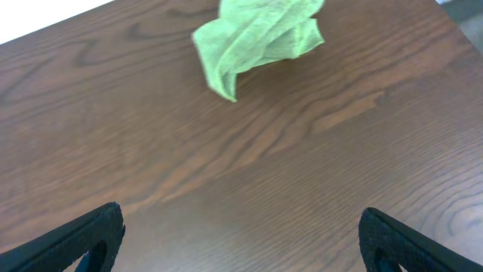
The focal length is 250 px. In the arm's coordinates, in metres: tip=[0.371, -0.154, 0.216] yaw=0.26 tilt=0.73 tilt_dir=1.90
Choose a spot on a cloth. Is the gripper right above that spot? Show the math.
Cloth: pixel (256, 38)
Where the gripper would land: (251, 215)
Gap right in the image ~ 0.011 m
Gap up in the image ~ 0.225 m
Image right, in the arm's axes = (cos(yaw), sin(yaw)) = (cos(0.26), sin(0.26)) = (0.966, 0.257)
Image up, in the arm's axes = (-sin(yaw), cos(yaw)) = (-0.257, 0.966)
Move = gap right * image right + gap up * image up = 0.011 * (0.966, 0.257) + 0.225 * (-0.257, 0.966) = (-0.047, 0.220) m
Target = tip + move = (0.371, -0.154) + (-0.047, 0.220) = (0.324, 0.066) m
Length of the move = sqrt((-0.047)**2 + 0.220**2) = 0.225 m
Lined up (within 0.02 m)? 0.225 >= 0.02, so no
